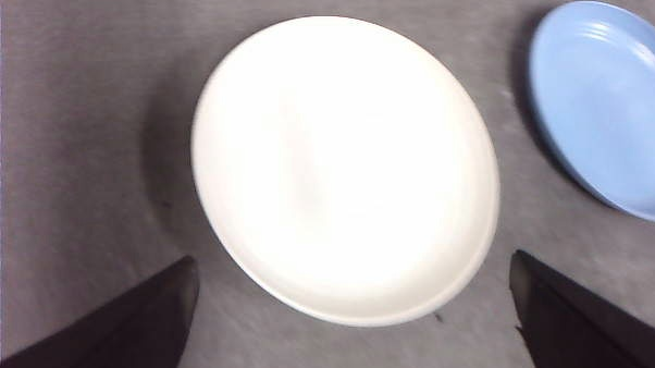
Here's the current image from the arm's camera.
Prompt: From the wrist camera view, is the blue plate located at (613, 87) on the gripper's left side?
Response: nope

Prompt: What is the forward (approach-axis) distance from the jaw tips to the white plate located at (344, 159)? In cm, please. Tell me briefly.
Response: Approximately 21.1 centimeters.

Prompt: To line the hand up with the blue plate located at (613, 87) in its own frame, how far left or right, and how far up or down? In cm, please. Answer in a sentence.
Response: It's 23.2 centimeters to the right and 3.5 centimeters down.

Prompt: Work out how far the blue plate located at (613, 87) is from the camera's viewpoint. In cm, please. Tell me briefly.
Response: Depth: 45.1 centimeters.

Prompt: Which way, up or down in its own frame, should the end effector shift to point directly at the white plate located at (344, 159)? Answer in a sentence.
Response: Go down.

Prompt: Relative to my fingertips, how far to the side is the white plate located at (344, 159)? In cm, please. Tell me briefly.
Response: Just about 0.9 centimeters to the left.

